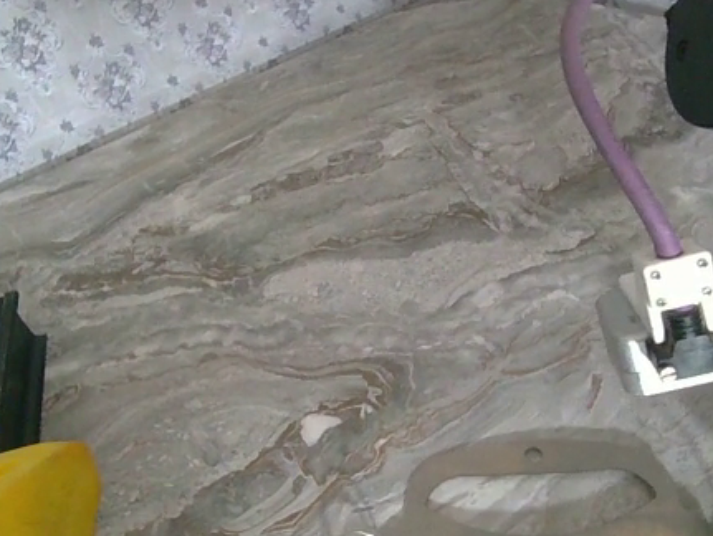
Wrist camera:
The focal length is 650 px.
Of the point at [227, 253] and the point at [177, 172], the one in front from the camera's view is the point at [227, 253].
Along the camera's viewing axis, the point at [184, 497] is 336 millimetres out.
From the lens, the point at [192, 30] is about 684 millimetres away.
The 3D distance between the point at [192, 30] and the point at [114, 98] comes to 107 millimetres.
Along the camera's viewing axis, the point at [114, 98] is 665 millimetres out.
The point at [33, 250] is at a depth of 522 millimetres.
From where the picture was taken, the point at [262, 234] is about 489 millimetres away.
